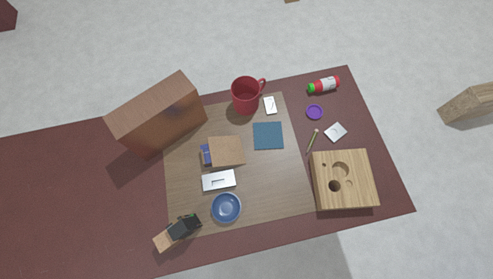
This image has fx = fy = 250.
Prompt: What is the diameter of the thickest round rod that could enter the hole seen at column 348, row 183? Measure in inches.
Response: 0.8

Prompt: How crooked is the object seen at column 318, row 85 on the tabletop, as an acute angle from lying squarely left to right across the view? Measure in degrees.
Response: 15

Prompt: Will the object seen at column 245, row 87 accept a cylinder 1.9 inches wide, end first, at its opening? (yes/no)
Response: yes

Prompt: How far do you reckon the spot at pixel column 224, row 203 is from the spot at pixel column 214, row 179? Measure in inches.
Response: 2.9

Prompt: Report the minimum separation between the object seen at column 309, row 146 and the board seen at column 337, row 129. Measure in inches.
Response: 0.7

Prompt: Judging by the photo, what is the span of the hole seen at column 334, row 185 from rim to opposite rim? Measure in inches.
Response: 1.4

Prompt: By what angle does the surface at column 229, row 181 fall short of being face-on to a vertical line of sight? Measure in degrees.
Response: 0

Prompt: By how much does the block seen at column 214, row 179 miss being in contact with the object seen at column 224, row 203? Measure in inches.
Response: 0.6

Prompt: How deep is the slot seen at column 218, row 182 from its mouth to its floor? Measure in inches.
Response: 0.7

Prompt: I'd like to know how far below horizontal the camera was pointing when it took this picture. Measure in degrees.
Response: 68

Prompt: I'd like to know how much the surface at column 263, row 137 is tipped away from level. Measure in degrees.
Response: 0

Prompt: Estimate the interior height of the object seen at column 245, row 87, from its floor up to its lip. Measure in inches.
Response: 3.9

